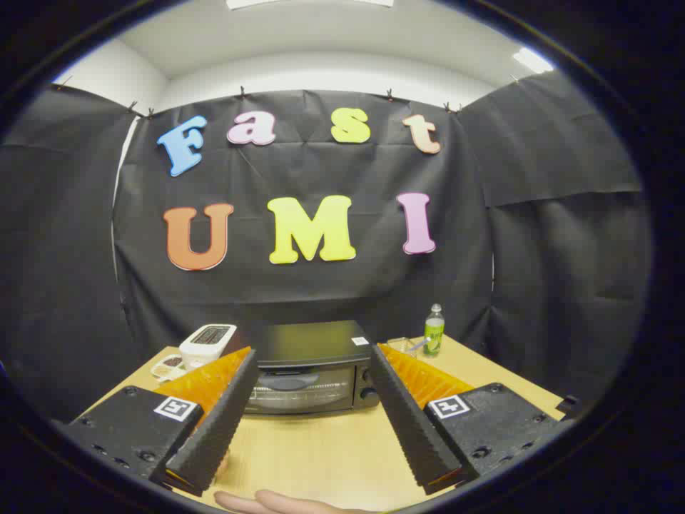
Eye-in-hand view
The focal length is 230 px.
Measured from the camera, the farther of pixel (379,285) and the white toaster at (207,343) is pixel (379,285).
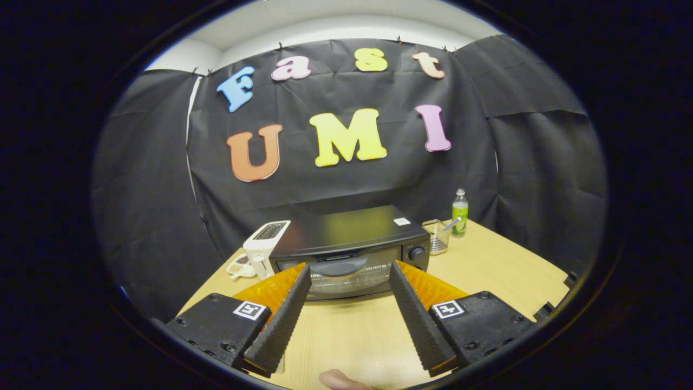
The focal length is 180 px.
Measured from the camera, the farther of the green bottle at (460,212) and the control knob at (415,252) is the green bottle.
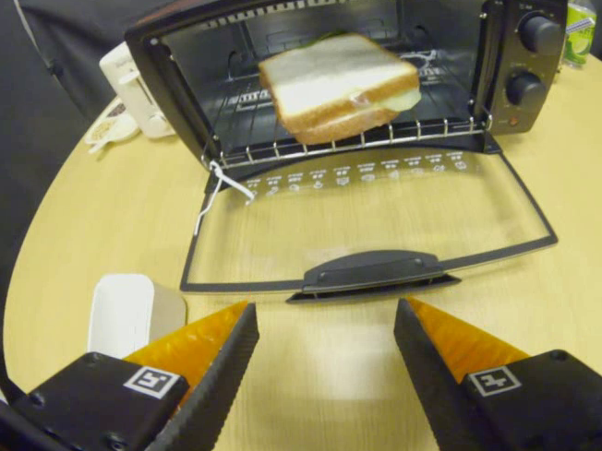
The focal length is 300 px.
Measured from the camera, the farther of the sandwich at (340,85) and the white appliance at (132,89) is the white appliance.
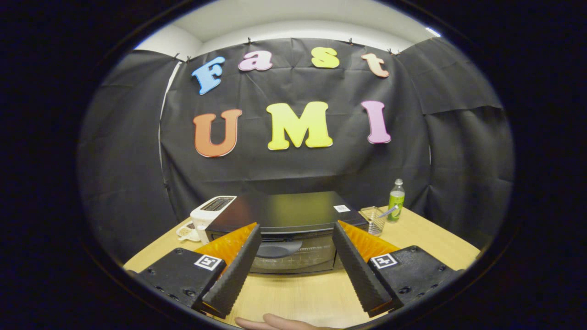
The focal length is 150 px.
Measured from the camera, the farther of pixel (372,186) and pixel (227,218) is pixel (372,186).
